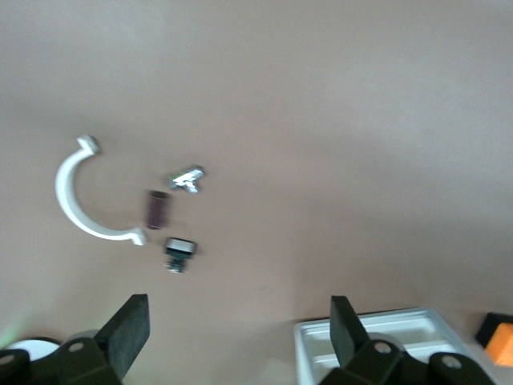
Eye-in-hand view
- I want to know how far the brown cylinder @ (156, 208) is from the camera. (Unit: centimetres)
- Around 51.9cm
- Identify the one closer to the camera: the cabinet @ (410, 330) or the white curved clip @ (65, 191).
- The white curved clip
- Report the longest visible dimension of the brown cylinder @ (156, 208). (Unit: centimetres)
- Around 6.4cm
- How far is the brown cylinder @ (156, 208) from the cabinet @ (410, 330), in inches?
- Around 22.2in
